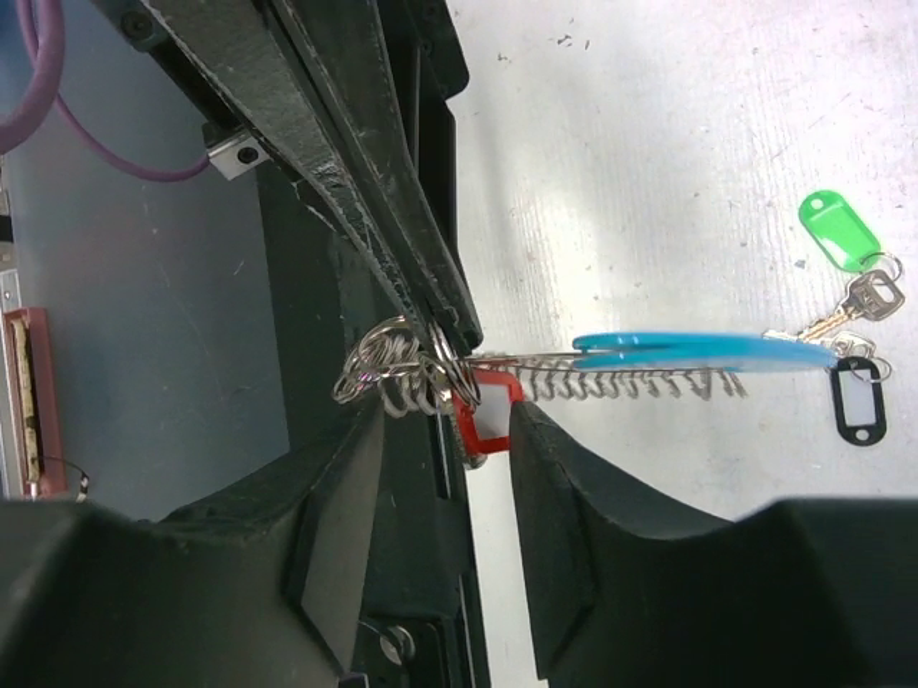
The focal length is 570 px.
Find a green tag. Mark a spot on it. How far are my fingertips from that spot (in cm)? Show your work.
Where the fingertips would meet: at (444, 413), depth ≈ 14.9 cm
Green tag: at (846, 240), depth ≈ 30.0 cm
Ahead = object depth - fingertip depth = 30.0 - 14.9 = 15.1 cm
Right of the fingertips ≈ 21.3 cm
Down from the fingertips ≈ -7.3 cm
Total distance = √(ahead² + right² + down²) = √(15.1² + 21.3² + (-7.3)²) = 27.1 cm
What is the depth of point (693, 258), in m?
0.34
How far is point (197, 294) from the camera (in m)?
0.51
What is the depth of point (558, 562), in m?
0.08
